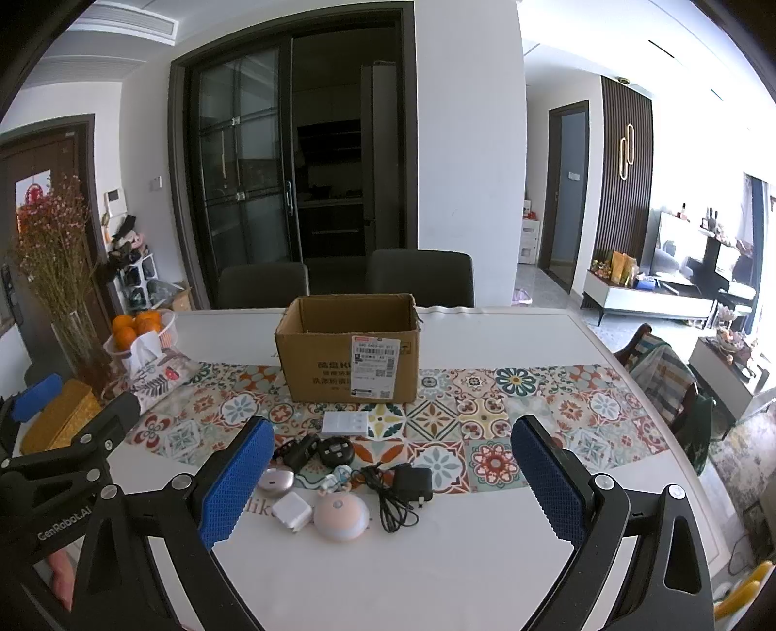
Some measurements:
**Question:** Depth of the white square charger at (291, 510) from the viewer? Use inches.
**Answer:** 12.7 in

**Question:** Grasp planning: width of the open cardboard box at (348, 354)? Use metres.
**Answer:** 0.229 m

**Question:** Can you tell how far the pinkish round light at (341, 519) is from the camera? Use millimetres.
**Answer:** 313 mm

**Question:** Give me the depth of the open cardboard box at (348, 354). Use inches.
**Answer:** 18.5 in

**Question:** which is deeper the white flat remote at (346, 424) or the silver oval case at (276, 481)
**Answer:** The white flat remote

